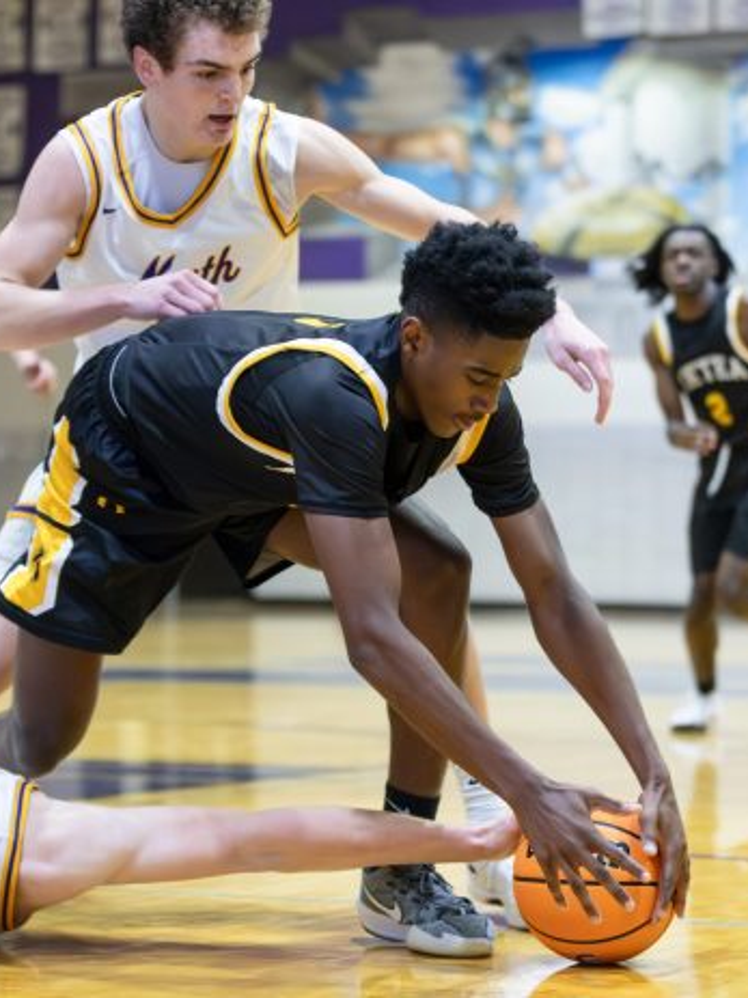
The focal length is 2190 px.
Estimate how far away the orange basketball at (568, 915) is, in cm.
357.6
